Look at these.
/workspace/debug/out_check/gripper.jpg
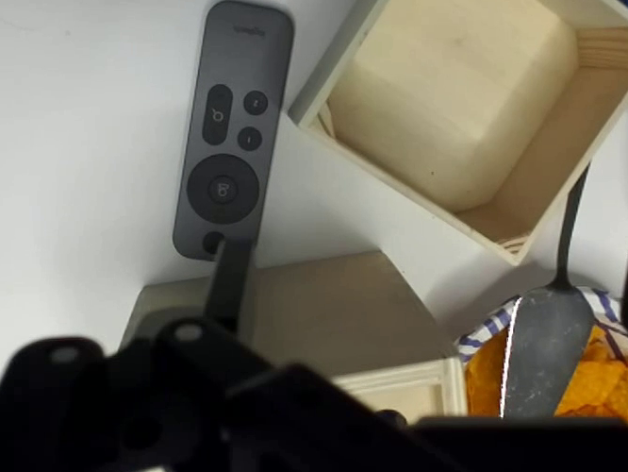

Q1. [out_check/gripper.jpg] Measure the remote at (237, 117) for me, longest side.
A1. 141 mm

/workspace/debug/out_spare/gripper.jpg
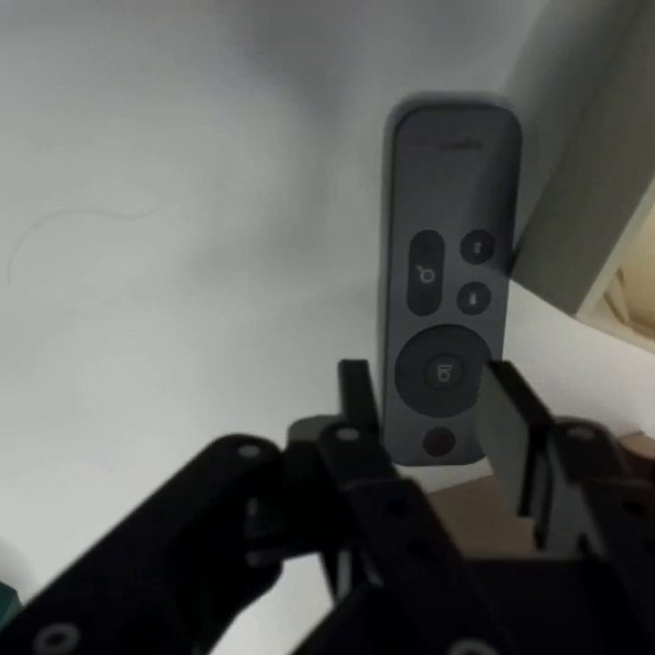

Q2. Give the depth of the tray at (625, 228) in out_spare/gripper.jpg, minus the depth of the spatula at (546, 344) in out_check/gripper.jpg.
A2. -188 mm

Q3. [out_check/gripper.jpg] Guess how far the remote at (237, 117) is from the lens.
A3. 370 mm

